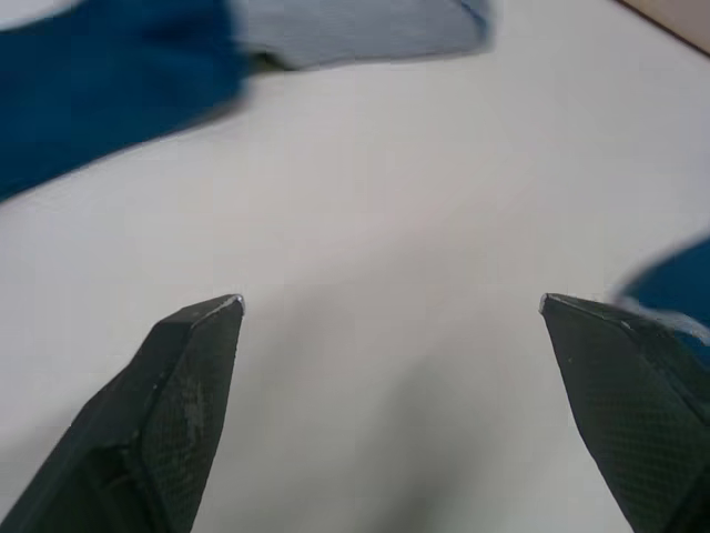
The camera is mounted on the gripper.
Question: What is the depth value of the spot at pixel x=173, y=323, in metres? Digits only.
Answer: 0.074

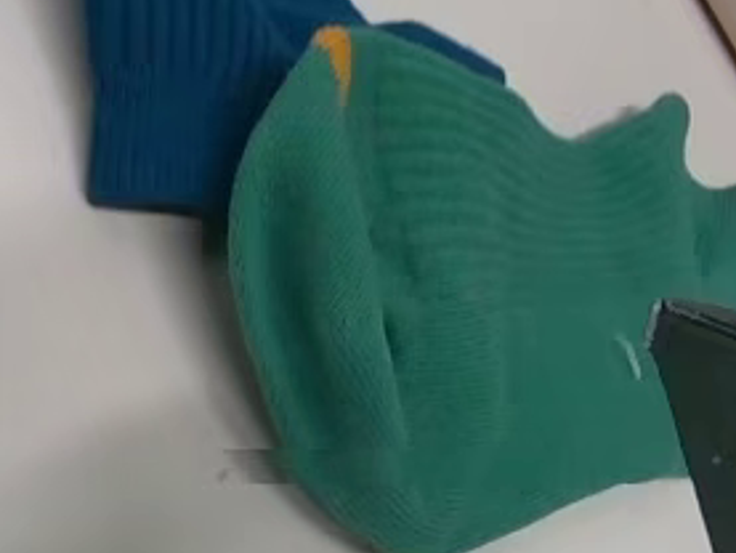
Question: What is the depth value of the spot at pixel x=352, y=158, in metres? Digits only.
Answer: 0.165

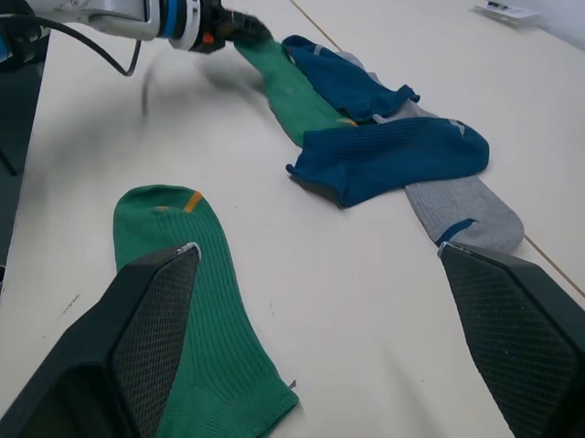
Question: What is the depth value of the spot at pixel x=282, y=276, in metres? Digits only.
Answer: 0.258

